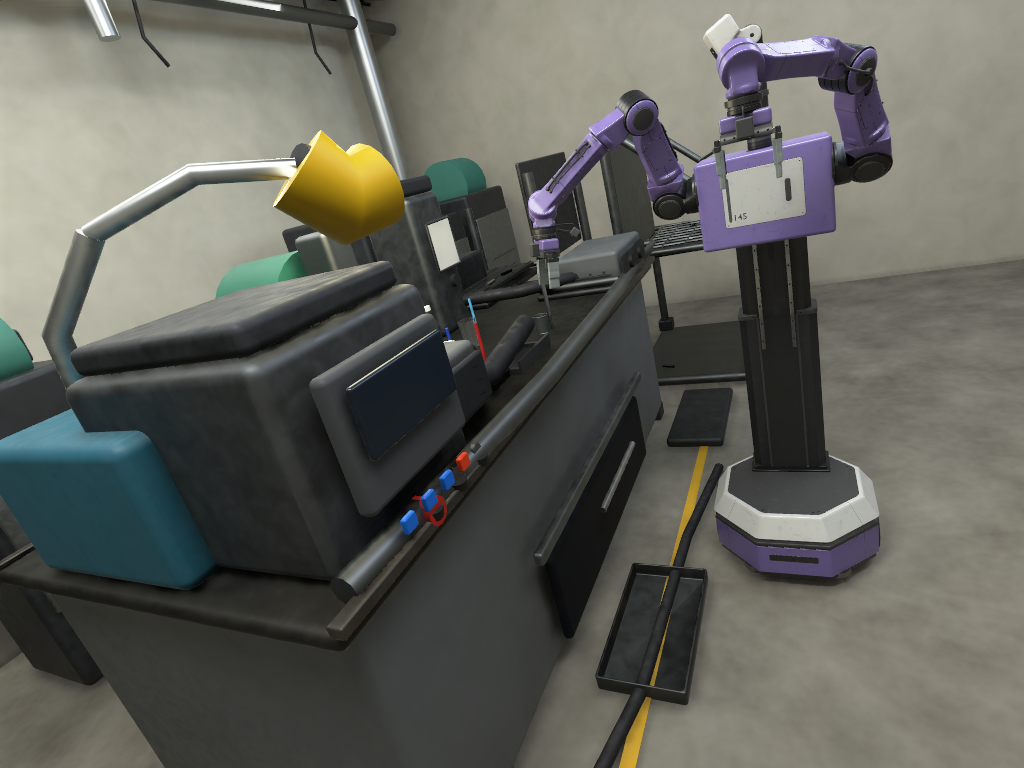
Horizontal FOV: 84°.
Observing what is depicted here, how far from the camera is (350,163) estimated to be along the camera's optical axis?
1.377 m

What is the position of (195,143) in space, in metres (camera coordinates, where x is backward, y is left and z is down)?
(-3.653, 2.023, -1.537)

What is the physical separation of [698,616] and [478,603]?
0.806 m

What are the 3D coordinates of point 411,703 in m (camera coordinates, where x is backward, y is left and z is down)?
(-1.117, 0.196, 0.624)

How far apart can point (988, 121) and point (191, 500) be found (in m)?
5.063

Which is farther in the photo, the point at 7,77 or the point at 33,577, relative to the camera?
the point at 7,77

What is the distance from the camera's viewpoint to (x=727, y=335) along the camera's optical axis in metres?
3.911

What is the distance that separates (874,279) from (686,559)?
11.447ft

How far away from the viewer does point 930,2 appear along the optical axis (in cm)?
368.3

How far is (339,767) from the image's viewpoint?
1.198 meters

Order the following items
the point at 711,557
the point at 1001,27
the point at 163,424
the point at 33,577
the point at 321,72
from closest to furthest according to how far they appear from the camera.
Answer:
the point at 163,424
the point at 33,577
the point at 711,557
the point at 1001,27
the point at 321,72

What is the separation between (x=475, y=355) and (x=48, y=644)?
2104 millimetres

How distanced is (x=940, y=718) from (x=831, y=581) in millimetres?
490

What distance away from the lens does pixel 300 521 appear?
969 millimetres

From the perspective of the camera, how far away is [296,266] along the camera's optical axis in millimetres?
1800

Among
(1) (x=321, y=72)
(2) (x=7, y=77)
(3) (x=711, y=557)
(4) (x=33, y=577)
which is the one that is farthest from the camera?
(1) (x=321, y=72)

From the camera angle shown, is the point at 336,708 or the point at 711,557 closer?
the point at 336,708

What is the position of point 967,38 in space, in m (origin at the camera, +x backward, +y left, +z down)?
(-3.684, -2.937, -2.228)

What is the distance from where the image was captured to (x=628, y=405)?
242.9 cm

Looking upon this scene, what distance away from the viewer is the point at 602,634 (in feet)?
6.121

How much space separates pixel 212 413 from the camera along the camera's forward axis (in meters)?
0.941

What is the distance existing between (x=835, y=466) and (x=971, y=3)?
11.881 feet

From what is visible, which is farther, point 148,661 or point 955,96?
point 955,96
